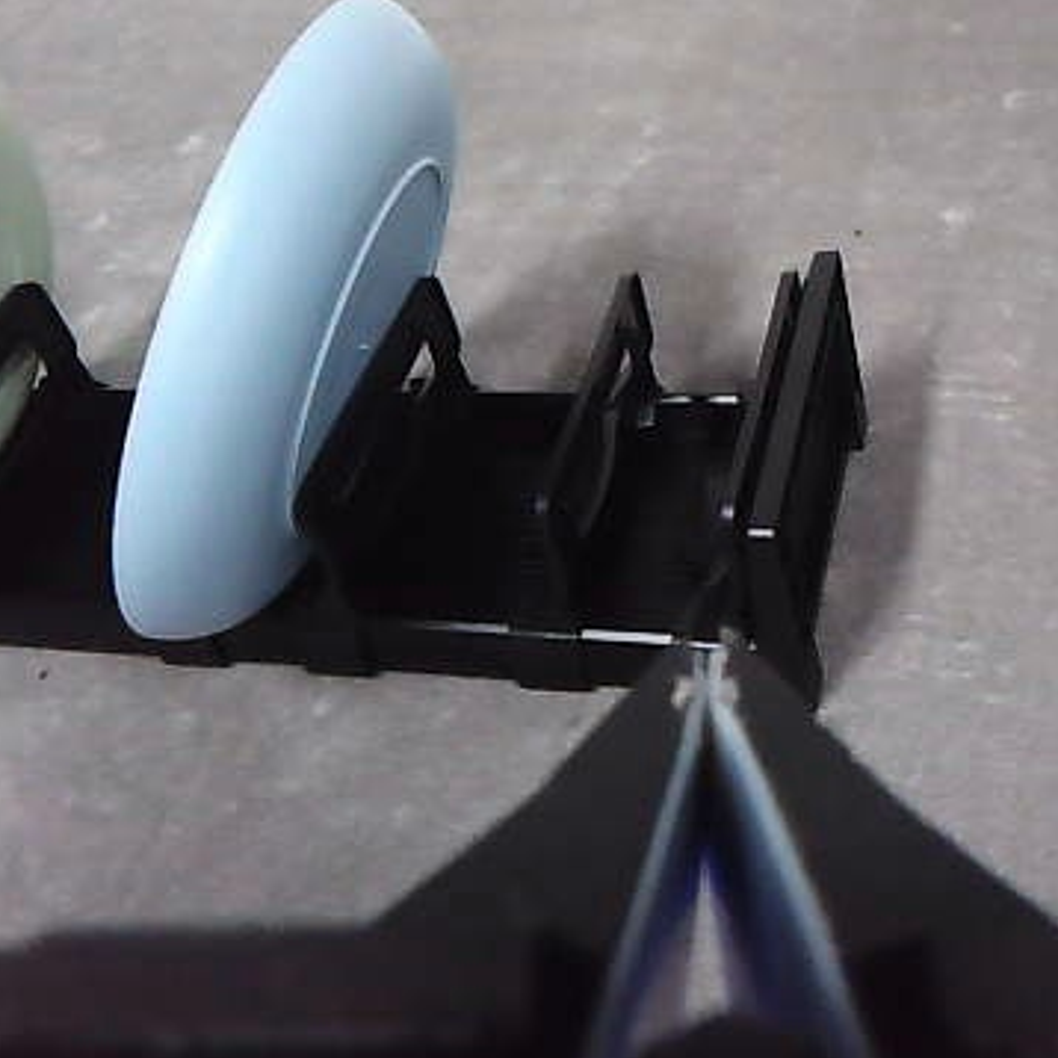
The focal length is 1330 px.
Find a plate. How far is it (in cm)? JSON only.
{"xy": [314, 234], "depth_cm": 32.0}
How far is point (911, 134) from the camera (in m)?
0.59
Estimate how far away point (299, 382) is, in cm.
33.5
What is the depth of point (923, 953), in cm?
6.0
